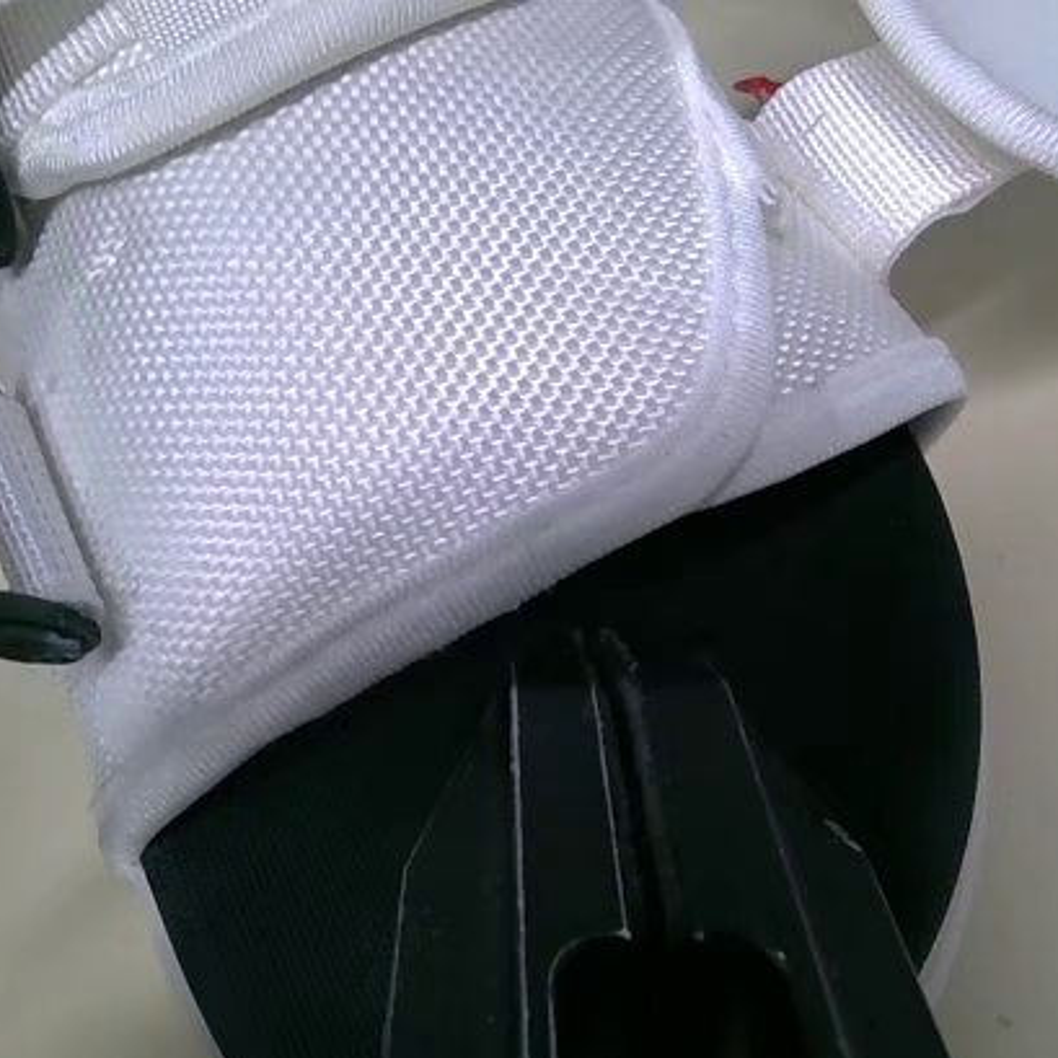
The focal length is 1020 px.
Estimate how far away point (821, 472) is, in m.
0.107
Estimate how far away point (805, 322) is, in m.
0.096
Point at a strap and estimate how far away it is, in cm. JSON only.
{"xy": [870, 153], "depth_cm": 11.5}
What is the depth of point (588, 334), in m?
0.092
